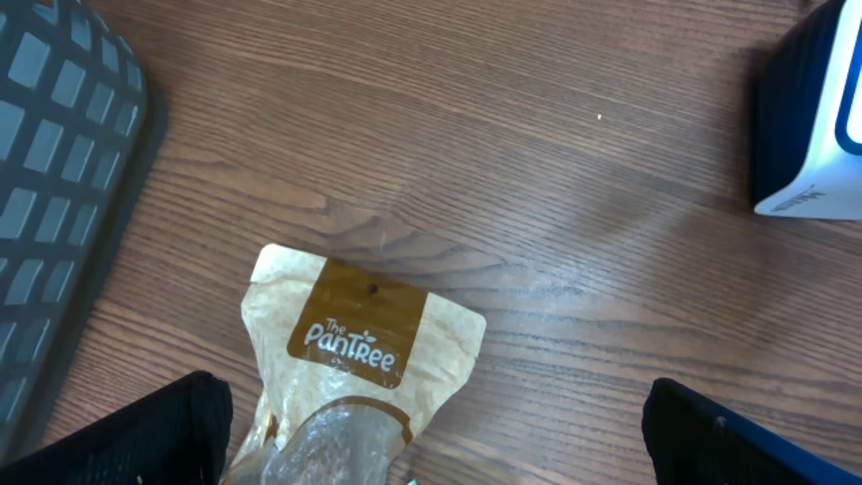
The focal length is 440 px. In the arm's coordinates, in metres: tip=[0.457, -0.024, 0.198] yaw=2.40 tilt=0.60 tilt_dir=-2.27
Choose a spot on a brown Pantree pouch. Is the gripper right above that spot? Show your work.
Brown Pantree pouch: at (367, 344)
Spot straight below the gripper: (438, 340)
Offset right in the picture ≈ -0.041 m
Offset up in the picture ≈ -0.002 m
Picture right, in the arm's axes = (cos(yaw), sin(yaw)) = (cos(2.40), sin(2.40)) = (-0.737, 0.675)
Picture up, in the arm's axes = (-sin(yaw), cos(yaw)) = (-0.675, -0.737)
Move = offset right × picture right + offset up × picture up = -0.041 × (-0.737, 0.675) + (-0.002) × (-0.675, -0.737) = (0.032, -0.026) m
Target = tip + move = (0.457, -0.024) + (0.032, -0.026) = (0.489, -0.050) m
Length of the move = √(0.032² + (-0.026)²) = 0.041 m
Lined up (within 0.02 m)? 0.041 ≥ 0.02, so no
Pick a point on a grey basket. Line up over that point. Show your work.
Grey basket: at (73, 82)
Spot straight below the gripper: (438, 340)
Offset right in the picture ≈ -0.190 m
Offset up in the picture ≈ 0.131 m
Picture right, in the arm's axes = (cos(yaw), sin(yaw)) = (cos(2.40), sin(2.40)) = (-0.737, 0.675)
Picture up, in the arm's axes = (-sin(yaw), cos(yaw)) = (-0.675, -0.737)
Move = offset right × picture right + offset up × picture up = -0.190 × (-0.737, 0.675) + 0.131 × (-0.675, -0.737) = (0.052, -0.225) m
Target = tip + move = (0.457, -0.024) + (0.052, -0.225) = (0.509, -0.249) m
Length of the move = √(0.052² + (-0.225)²) = 0.231 m
Lined up already (within 0.02 m)? 0.231 ≥ 0.02, so no
